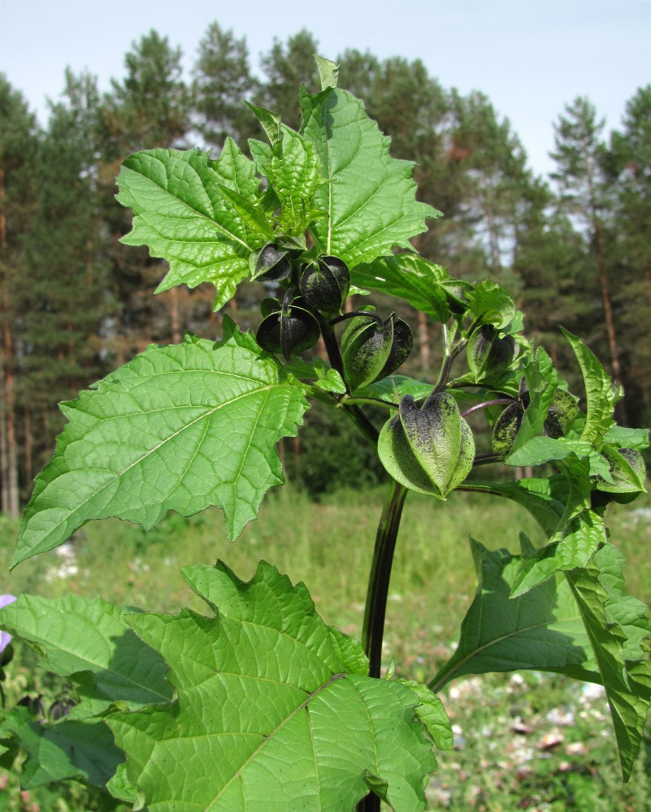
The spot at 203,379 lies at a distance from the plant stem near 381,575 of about 9.0 centimeters.
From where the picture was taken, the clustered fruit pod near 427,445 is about 29.0 centimeters away.
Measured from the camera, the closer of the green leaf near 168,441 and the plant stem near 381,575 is the green leaf.
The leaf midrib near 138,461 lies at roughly 28.2 centimeters from the camera.
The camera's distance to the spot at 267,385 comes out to 31.2 centimeters.
